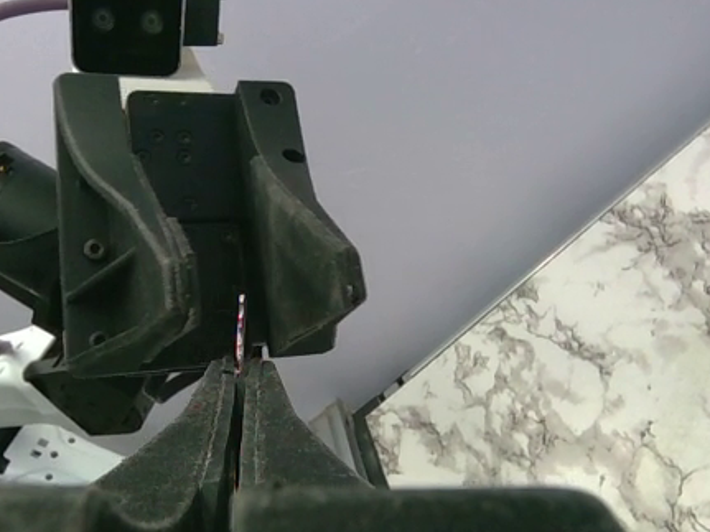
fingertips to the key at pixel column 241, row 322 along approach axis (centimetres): 5
